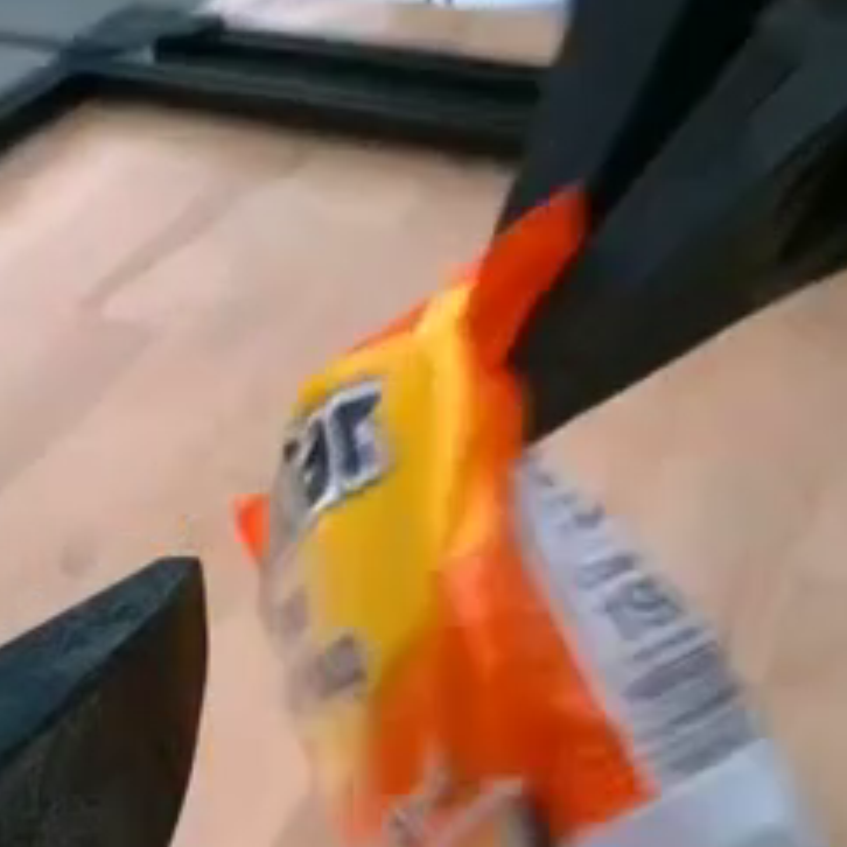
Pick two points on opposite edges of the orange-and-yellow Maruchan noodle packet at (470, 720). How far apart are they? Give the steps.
Physical size ≈ 4.3 cm
Endpoints: (316, 782), (706, 626)
Apparent size = sqrt((706 - 316)^2 + (782 - 626)^2) = 420 px
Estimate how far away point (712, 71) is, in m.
0.136
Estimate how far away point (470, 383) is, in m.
0.116
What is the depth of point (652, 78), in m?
0.127
